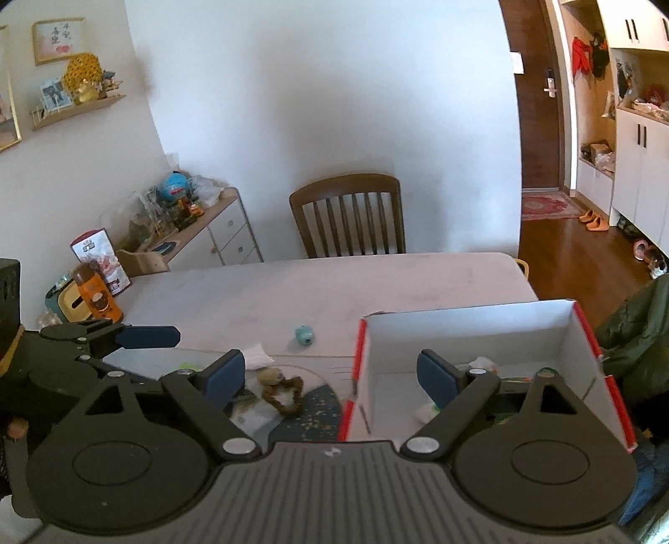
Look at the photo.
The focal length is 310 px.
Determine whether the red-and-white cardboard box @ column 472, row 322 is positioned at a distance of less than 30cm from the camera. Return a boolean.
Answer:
False
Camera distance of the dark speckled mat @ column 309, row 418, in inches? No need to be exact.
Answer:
Approx. 15in
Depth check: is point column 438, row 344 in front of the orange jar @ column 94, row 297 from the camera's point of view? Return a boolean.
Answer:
True
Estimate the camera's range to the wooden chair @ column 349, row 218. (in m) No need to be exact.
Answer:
Approx. 1.31m
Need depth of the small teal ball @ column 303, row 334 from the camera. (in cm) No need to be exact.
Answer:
Approx. 51cm
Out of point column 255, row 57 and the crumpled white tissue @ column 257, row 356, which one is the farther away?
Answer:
Point column 255, row 57
